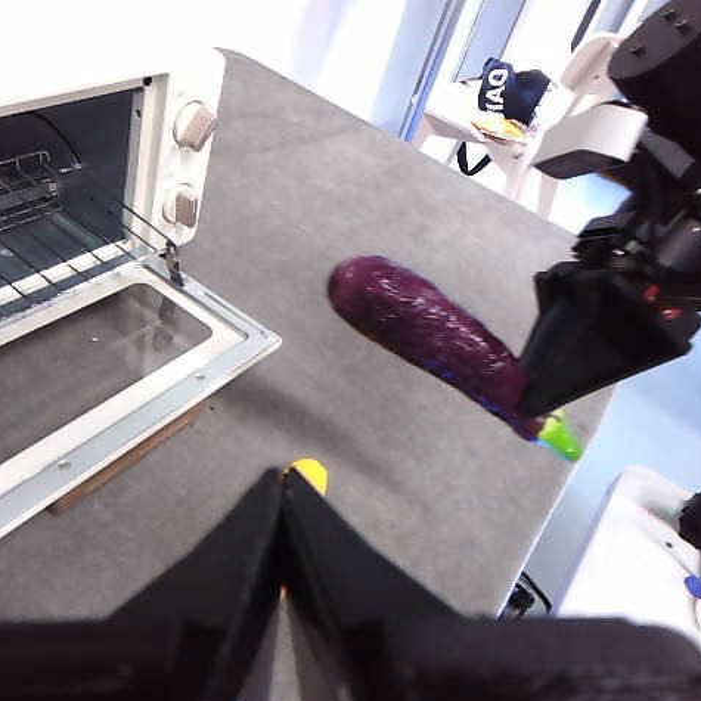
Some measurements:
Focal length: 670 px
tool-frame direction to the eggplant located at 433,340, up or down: down
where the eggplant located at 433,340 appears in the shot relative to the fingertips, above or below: above
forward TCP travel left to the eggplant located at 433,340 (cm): 23.4
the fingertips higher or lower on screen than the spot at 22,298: lower
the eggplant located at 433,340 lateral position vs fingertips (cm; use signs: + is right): 8.0
